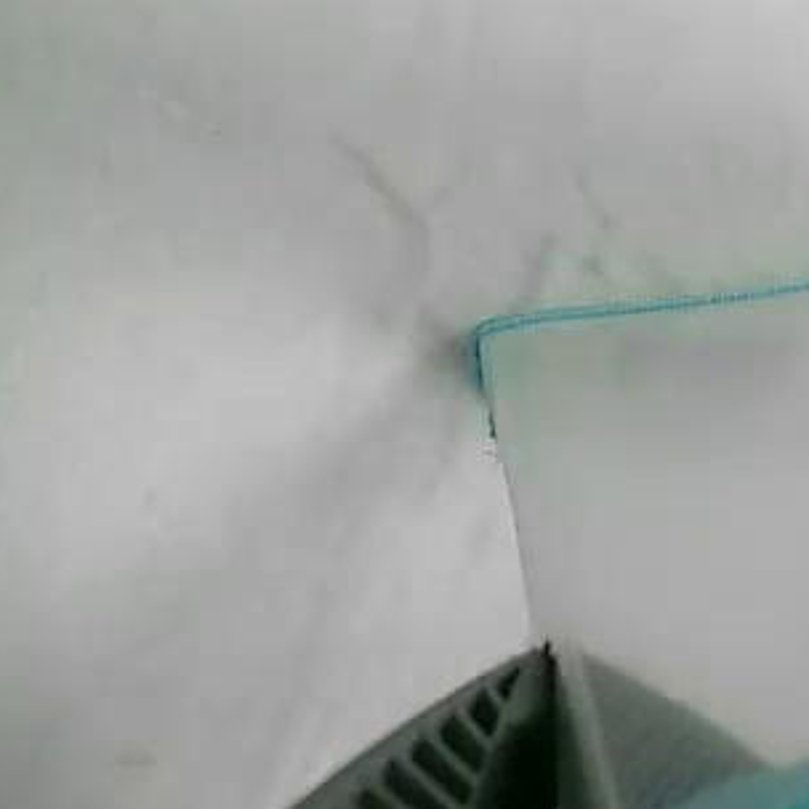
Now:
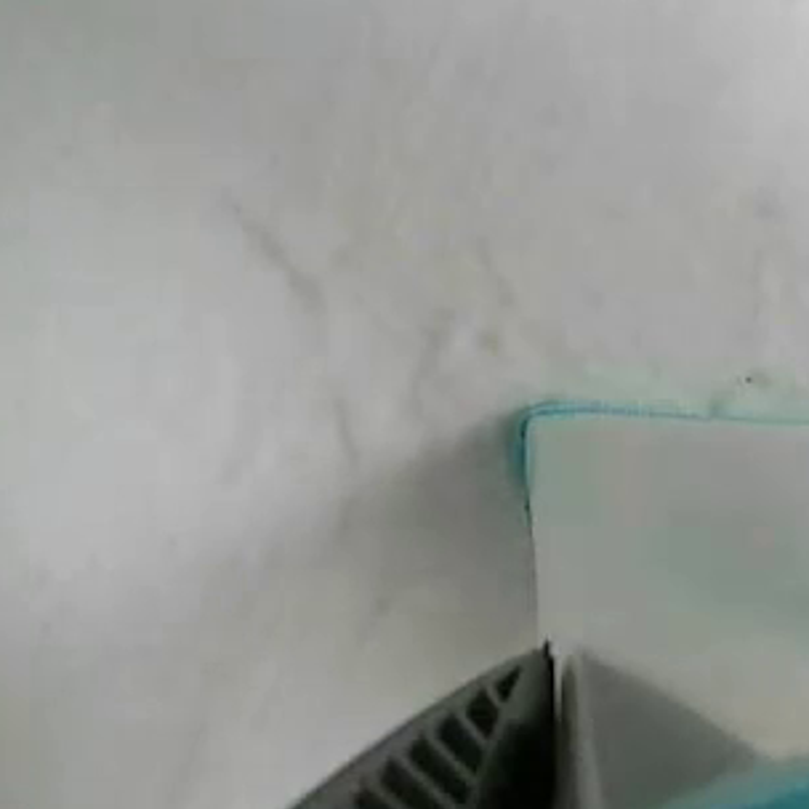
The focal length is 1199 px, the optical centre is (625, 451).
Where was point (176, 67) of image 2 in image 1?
[287, 11]
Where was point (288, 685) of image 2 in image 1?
[391, 615]
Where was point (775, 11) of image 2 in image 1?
out of view
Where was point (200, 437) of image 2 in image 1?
[306, 366]
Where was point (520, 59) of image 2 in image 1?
out of view
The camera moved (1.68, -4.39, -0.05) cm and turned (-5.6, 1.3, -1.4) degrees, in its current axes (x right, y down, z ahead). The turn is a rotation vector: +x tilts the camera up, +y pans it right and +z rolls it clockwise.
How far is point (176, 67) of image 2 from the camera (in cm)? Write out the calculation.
In image 1: (287, 11)
Lens distortion: small
Without the rotation = (287, 11) rotated by (5.6, -1.3, 1.4) degrees = (255, -140)
Disparity in y = -140 - 67 = -207 px
Pixels from centre = -140 - 451 = -591 px
Depth = (focal length · move down - pixels from centre · move ahead) / disparity = (1199 · (-4.39) - (-591) · (-0.05)) / (-207) = (-5263.61 - 29.55) / (-207) = -5293.16 / (-207) = 25.6 cm
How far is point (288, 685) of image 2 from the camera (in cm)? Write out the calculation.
In image 1: (391, 615)
Lens distortion: small
Without the rotation = (391, 615) rotated by (5.6, -1.3, 1.4) degrees = (362, 491)
Disparity in y = 491 - 685 = -194 px
Pixels from centre = 491 - 451 = 40 px
Depth = (focal length · move down - pixels from centre · move ahead) / disparity = (1199 · (-4.39) - 40 · (-0.05)) / (-194) = (-5263.61 - (-2)) / (-194) = -5261.61 / (-194) = 27.1 cm
